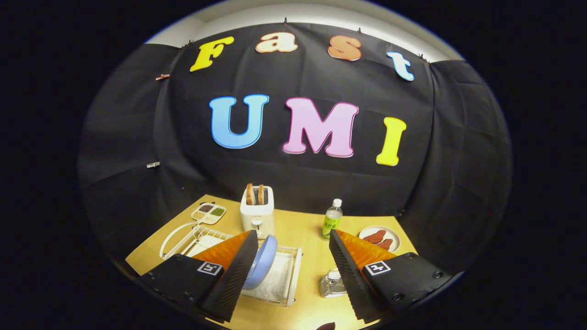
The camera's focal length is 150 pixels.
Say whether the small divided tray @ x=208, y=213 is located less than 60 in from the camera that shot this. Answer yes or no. Yes
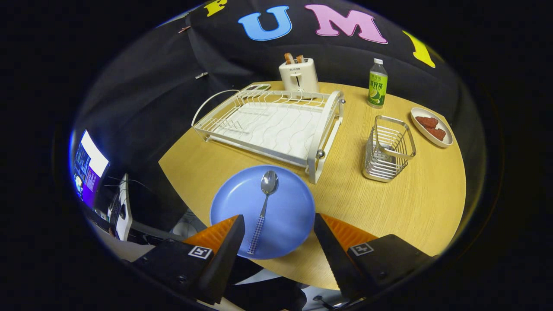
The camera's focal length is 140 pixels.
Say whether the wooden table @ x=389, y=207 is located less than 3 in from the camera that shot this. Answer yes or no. No
